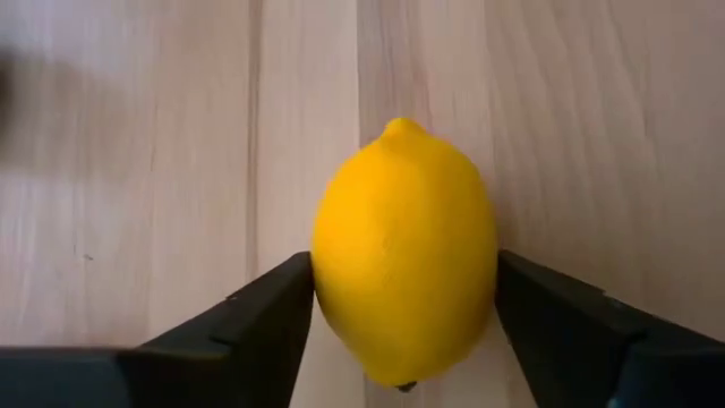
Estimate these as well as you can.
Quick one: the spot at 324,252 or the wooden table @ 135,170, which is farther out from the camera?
The wooden table @ 135,170, by depth.
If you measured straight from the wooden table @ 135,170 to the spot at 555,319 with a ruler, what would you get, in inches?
7 inches
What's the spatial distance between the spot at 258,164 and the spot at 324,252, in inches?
Close to 3 inches.
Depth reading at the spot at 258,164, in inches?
Around 6 inches.
